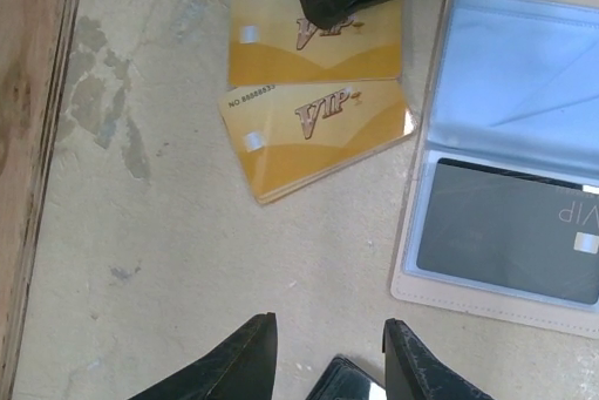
The along-axis distance from the fingertips to the black card at 518,226 works out to 3.4 inches.
Judging by eye, the card holder at 546,70 is 9.2 inches from the camera.
Aligning the TCP with the card holder at 546,70 requires a shift to the right.
In the photo, the black card at 518,226 is found to the right of the gripper.
Right now, the orange-yellow card at 284,51 is 6.4 inches from the gripper tips.
